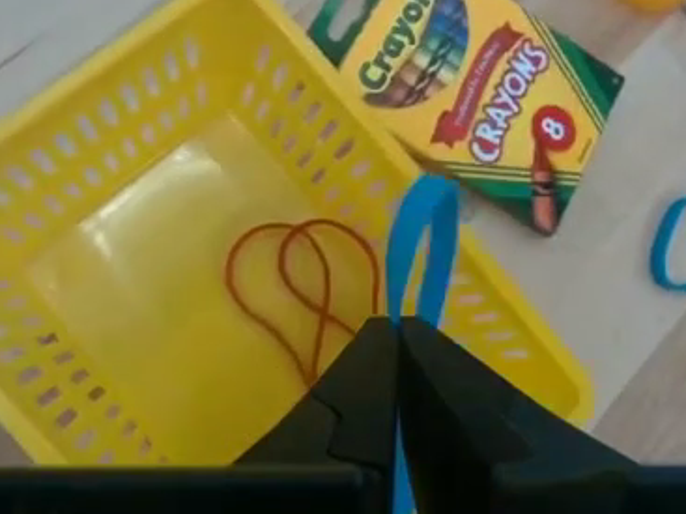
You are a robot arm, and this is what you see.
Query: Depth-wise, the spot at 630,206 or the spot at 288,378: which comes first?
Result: the spot at 288,378
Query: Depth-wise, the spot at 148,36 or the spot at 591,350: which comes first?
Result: the spot at 148,36
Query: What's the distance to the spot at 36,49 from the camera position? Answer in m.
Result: roughly 0.194 meters
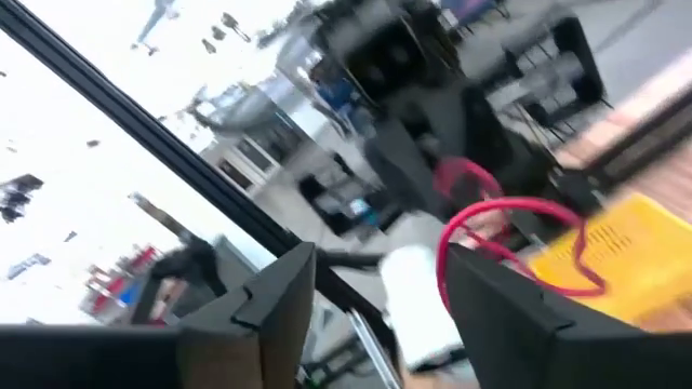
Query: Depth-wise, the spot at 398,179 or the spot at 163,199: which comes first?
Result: the spot at 398,179
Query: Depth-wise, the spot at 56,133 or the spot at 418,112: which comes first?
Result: the spot at 418,112
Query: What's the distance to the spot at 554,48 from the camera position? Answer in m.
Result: roughly 0.188 meters
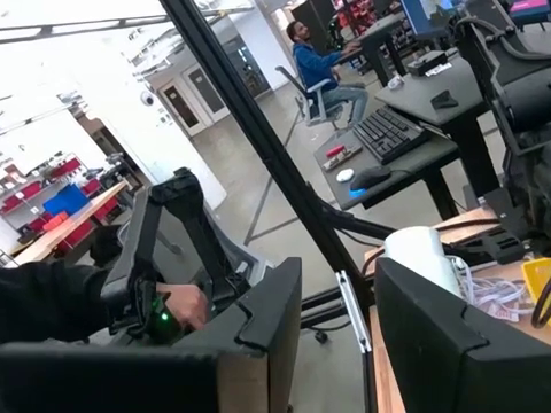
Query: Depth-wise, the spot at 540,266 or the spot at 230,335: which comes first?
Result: the spot at 230,335
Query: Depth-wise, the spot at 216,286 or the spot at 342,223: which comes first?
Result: the spot at 342,223
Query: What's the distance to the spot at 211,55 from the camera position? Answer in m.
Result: roughly 0.558 meters
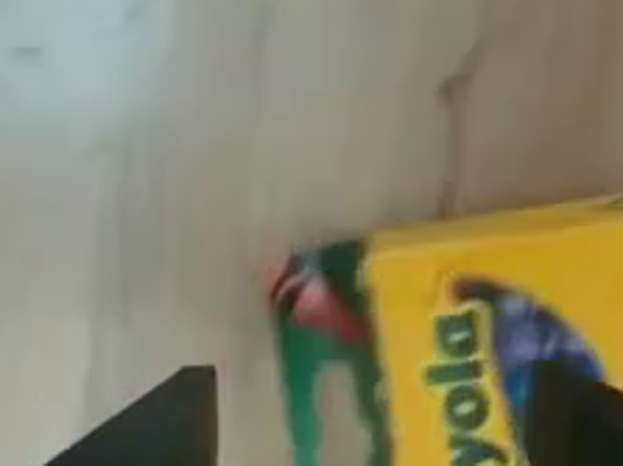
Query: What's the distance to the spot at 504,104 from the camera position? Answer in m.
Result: roughly 0.146 meters
